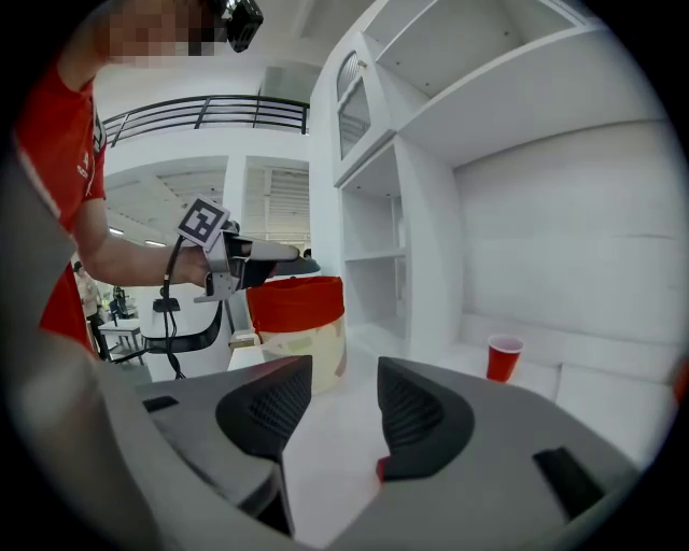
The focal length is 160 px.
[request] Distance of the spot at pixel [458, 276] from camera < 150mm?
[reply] No
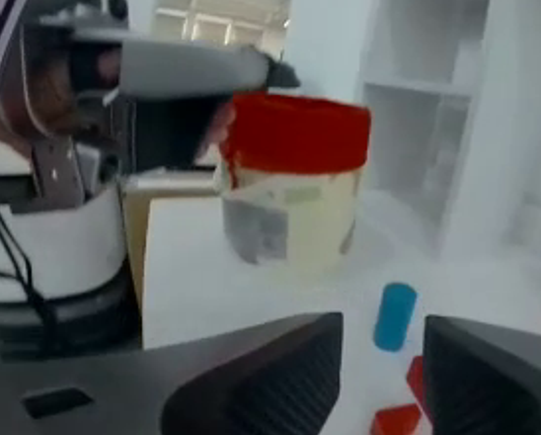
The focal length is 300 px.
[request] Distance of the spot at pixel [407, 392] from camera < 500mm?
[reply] Yes
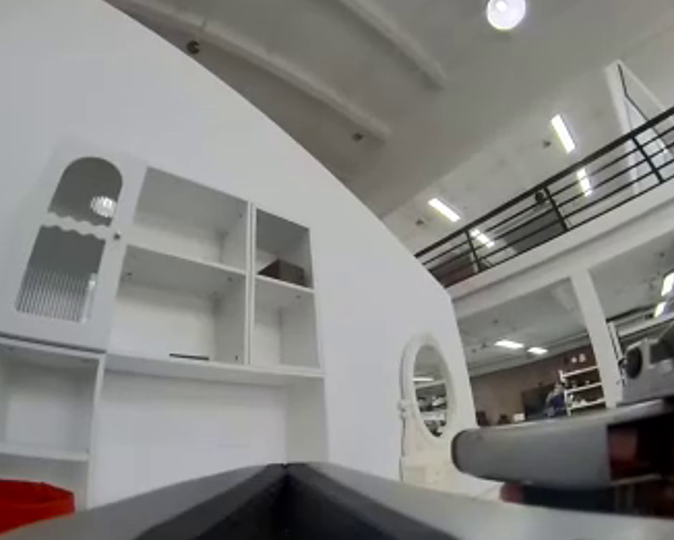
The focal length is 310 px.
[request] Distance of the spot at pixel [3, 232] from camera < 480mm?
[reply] No
